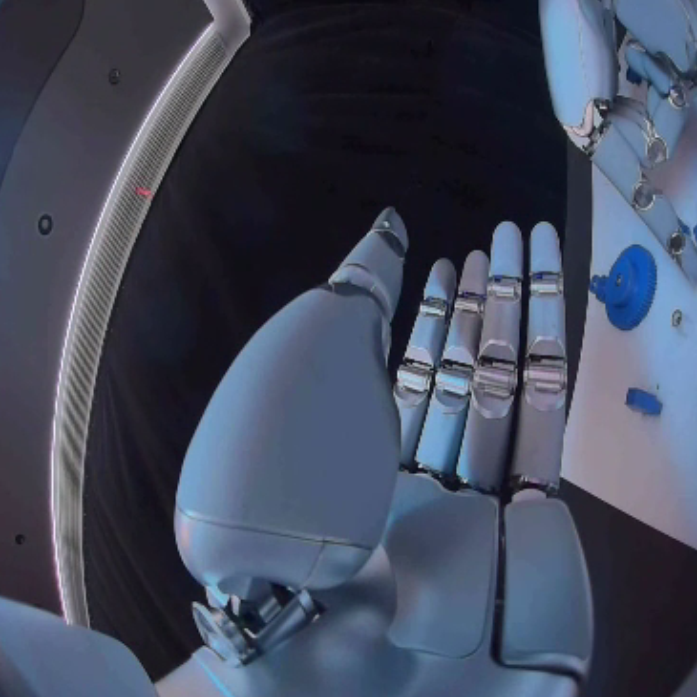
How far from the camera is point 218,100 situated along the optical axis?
881 millimetres

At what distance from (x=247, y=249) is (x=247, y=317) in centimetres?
15.5

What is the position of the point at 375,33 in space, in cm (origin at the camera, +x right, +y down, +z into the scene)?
(8.5, -89.7, 64.6)

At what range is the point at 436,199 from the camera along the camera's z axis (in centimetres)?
49.3

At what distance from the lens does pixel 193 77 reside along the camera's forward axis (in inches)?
34.82

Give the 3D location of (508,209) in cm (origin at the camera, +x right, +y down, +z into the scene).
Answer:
(32.9, -22.4, 43.8)

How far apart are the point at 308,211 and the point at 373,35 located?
0.649m

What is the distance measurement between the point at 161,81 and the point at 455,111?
1.334 m

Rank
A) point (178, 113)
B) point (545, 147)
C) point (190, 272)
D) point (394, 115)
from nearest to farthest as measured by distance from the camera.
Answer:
point (545, 147) < point (394, 115) < point (190, 272) < point (178, 113)

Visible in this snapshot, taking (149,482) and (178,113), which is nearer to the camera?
(149,482)

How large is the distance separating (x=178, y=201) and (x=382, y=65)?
0.825 metres

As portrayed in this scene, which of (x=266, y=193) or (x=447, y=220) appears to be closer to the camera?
(x=447, y=220)

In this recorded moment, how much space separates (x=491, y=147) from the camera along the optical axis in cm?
46.6

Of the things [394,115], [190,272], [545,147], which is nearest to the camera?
[545,147]

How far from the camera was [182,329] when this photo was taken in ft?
2.205

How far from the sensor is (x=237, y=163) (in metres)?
0.721

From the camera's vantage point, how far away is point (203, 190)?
0.759m

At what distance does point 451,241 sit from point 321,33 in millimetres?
959

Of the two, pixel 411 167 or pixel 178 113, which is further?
pixel 178 113

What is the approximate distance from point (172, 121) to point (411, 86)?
3.627 feet

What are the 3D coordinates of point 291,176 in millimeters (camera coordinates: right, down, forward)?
(-159, -368, 630)

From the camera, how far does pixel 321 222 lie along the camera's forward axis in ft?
1.882

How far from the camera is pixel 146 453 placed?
65.3 cm
